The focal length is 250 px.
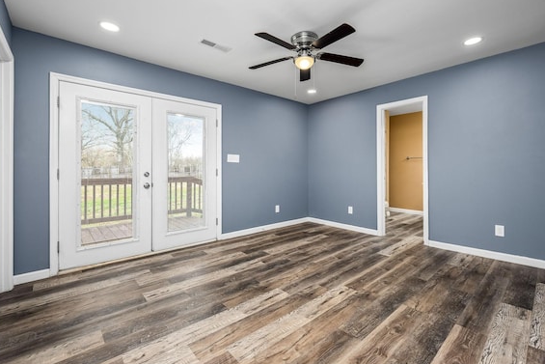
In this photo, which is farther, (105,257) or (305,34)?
(105,257)

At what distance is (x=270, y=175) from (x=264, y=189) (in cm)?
30

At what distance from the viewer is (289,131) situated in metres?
5.15

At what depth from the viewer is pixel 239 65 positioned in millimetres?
3471

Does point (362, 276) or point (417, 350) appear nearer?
point (417, 350)

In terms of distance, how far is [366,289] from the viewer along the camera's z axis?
2.42 m

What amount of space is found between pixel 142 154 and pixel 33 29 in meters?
1.59

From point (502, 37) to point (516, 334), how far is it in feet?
9.46

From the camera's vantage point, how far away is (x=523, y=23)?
2370 mm

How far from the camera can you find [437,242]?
360 centimetres

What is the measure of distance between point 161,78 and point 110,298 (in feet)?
8.97

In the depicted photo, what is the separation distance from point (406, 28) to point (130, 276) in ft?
12.7

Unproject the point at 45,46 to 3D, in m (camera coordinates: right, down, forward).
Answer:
(-2.40, -1.44, 2.78)

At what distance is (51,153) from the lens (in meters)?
2.83

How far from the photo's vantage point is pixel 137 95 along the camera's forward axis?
3.35 m

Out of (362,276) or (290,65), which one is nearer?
(362,276)

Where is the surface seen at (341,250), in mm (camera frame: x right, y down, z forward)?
(985, 961, 3559)

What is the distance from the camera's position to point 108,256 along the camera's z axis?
3.21 meters

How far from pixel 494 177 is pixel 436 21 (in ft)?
6.72

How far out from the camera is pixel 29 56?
2.70 metres

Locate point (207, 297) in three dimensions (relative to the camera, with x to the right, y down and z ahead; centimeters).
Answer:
(-57, 103, 232)

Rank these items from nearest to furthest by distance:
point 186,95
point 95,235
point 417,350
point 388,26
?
point 417,350 → point 388,26 → point 95,235 → point 186,95

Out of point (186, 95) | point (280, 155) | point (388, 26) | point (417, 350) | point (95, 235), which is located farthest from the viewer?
point (280, 155)
